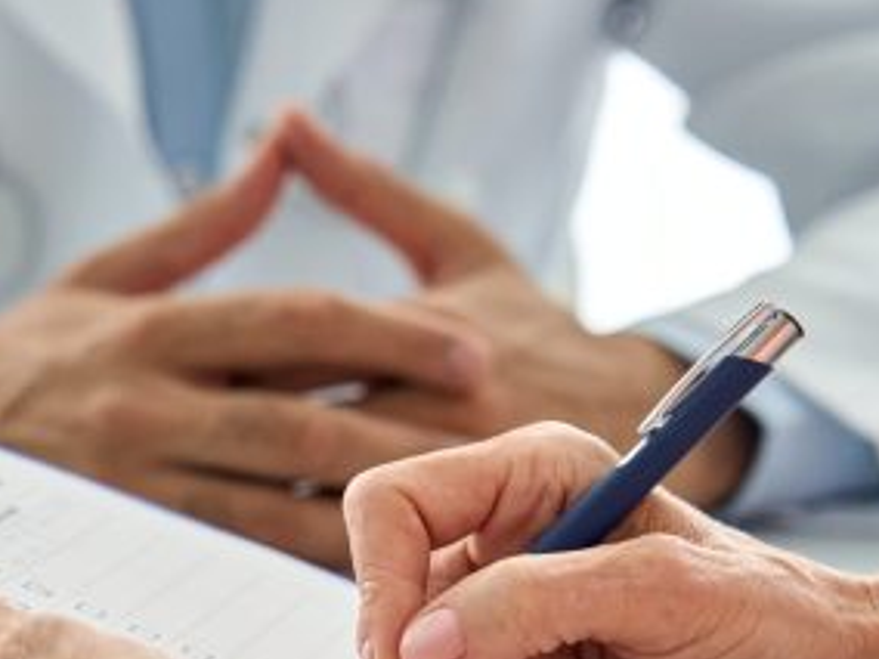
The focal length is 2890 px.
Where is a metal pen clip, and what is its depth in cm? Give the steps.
Location: (735, 344)
Edge pixels: (642, 422), (793, 317)
Apparent size = sqrt((793 - 642)**2 + (422 - 317)**2) = 184 px
Physical size ~ 4.1 cm
Distance = focal length * physical size / apparent size = 2890 * 4.1 / 184 = 64.4 cm
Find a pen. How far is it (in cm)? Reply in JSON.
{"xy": [642, 462], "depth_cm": 64.8}
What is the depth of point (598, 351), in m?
0.943
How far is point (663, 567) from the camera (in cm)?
62.9
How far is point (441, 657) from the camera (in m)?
0.624
